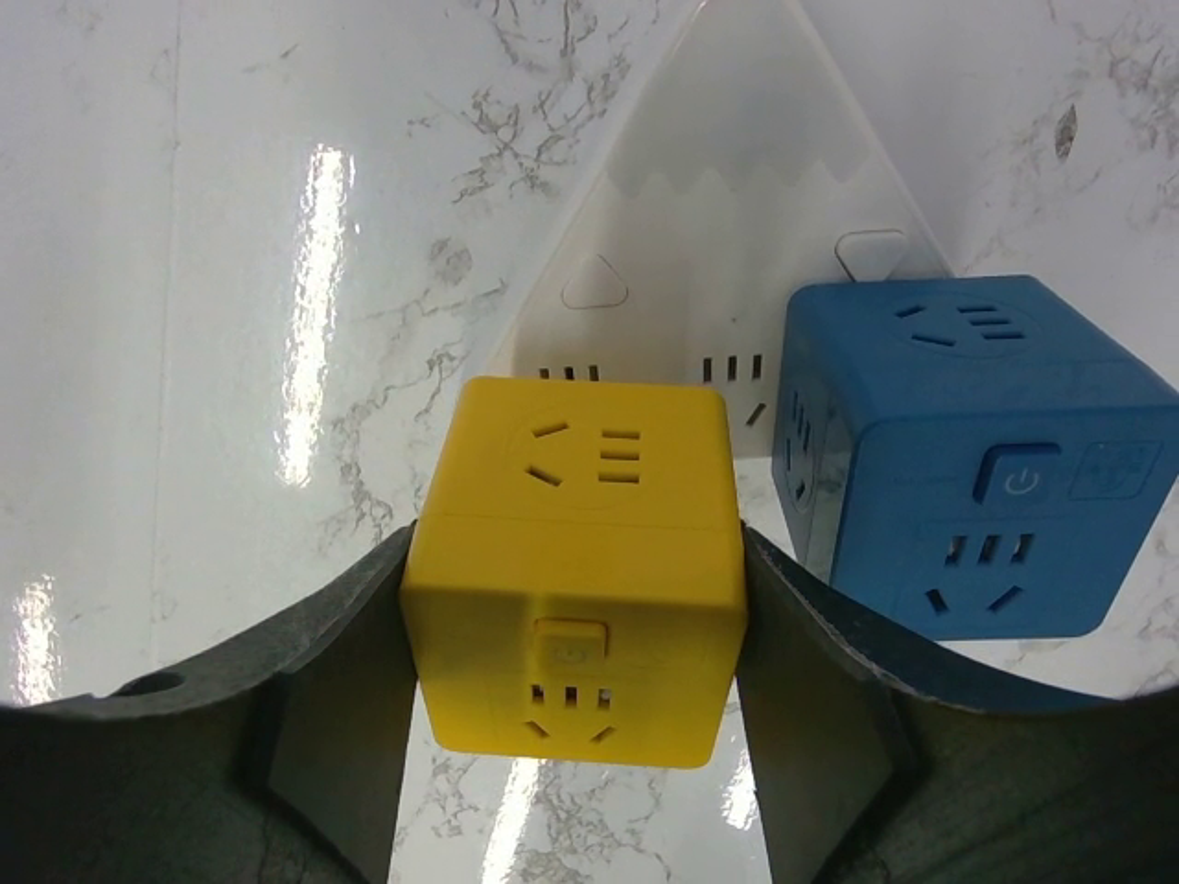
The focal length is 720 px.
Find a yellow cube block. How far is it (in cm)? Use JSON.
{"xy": [575, 584], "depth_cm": 11.9}
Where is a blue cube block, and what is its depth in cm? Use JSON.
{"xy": [977, 452], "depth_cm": 12.6}
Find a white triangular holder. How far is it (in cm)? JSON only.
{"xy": [743, 185], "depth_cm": 16.1}
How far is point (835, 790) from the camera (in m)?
0.08
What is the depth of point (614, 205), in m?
0.16
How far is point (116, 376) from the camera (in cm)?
22.2
